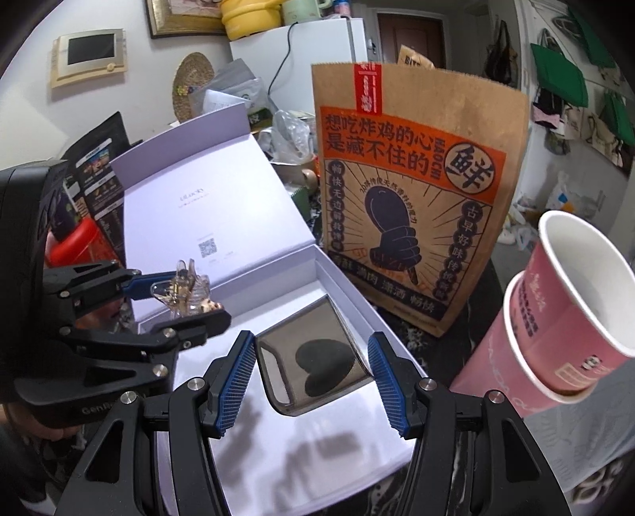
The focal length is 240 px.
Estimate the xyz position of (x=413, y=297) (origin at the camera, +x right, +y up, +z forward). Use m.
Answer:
(0.097, -0.026, 0.219)

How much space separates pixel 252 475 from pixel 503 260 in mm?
1618

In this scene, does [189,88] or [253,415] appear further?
[189,88]

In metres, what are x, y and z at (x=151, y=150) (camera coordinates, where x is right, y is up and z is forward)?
(-0.237, 0.178, 0.270)

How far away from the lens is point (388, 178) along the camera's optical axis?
6.65 inches

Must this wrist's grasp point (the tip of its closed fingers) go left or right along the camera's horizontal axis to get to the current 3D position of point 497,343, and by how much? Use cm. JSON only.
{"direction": "right", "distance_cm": 9.8}

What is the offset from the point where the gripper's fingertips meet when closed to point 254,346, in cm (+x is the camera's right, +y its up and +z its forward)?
(-3.0, -0.1, -1.4)

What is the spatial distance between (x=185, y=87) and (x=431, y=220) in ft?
2.12

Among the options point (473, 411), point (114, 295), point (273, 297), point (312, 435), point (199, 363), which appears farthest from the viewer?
point (273, 297)

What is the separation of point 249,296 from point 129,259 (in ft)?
0.54

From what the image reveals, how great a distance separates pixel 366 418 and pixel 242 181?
0.984 ft

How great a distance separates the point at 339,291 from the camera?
25.2cm

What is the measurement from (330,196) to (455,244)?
0.387 ft

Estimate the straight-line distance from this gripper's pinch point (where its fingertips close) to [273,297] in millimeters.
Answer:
165

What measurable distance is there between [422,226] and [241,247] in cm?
18.3

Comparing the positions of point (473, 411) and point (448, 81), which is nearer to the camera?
point (473, 411)

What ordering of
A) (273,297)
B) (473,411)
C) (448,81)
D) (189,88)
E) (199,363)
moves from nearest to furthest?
1. (473,411)
2. (448,81)
3. (199,363)
4. (273,297)
5. (189,88)

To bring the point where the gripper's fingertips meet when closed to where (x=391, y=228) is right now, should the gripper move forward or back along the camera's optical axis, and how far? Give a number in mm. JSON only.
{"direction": "forward", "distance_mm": 64}

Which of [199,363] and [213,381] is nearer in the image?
[213,381]

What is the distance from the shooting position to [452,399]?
6.4cm

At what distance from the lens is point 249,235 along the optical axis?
0.26 meters

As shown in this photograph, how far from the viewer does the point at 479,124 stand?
95mm

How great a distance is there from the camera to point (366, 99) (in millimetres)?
134

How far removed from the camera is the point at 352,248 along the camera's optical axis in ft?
0.79

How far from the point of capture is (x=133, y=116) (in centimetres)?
43.4

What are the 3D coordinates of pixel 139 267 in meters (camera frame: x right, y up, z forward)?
(-0.209, 0.005, 0.240)

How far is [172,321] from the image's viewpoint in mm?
121
